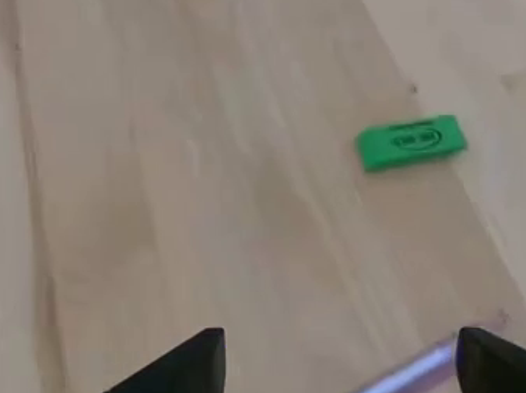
Which way, left or right, should the robot turn its wrist to bring the green eraser to the middle of the picture?
(a) right (b) left
Answer: (a) right
Is the green eraser more or less of a hazard to an arm working on the left side of the view than to one on the right?
(a) more (b) less
Answer: (b) less
